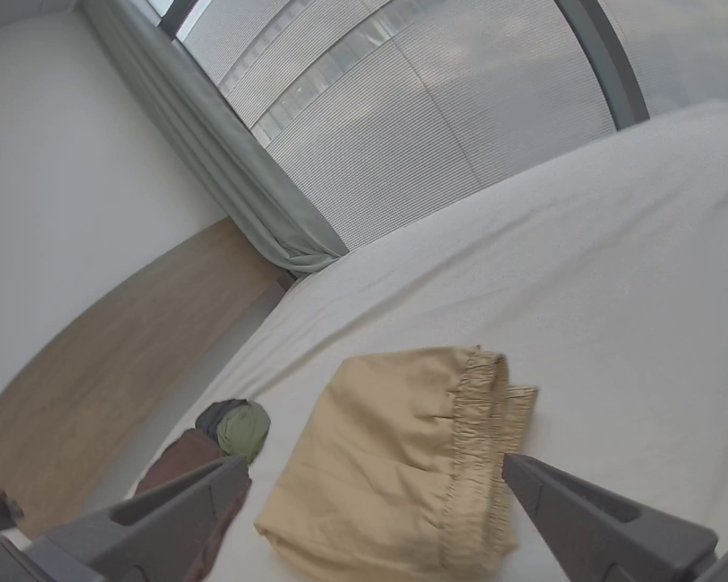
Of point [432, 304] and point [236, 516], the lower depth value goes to point [236, 516].
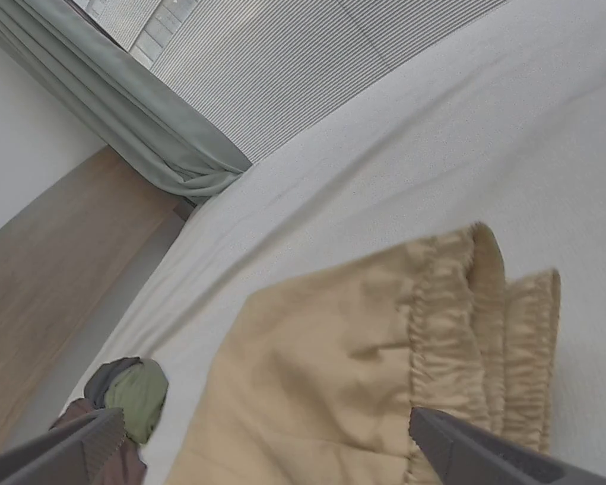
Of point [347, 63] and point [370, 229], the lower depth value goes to point [370, 229].
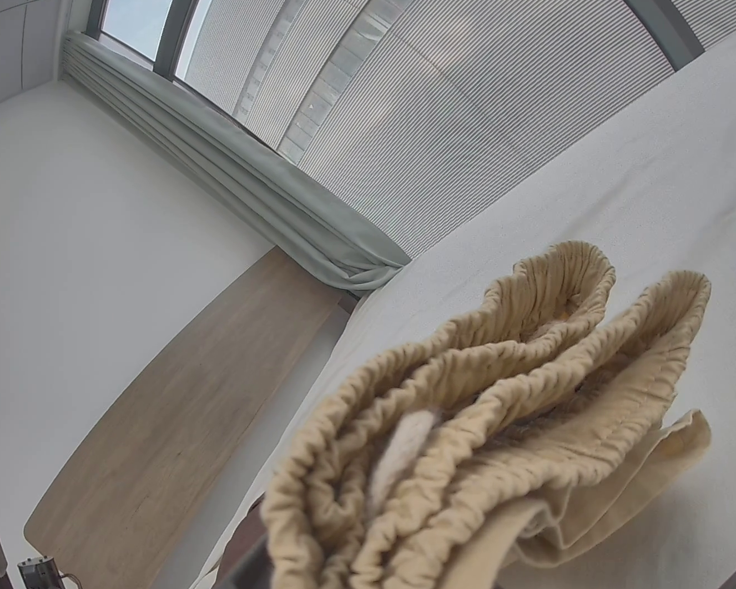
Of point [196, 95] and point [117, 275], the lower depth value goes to point [117, 275].
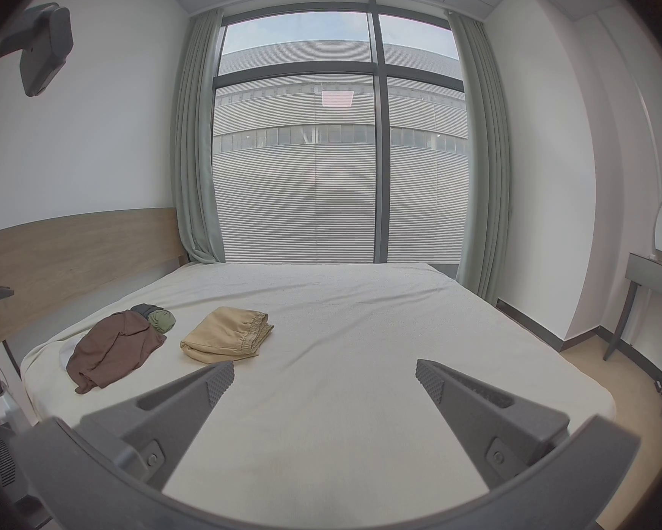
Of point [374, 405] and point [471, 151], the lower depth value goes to point [374, 405].
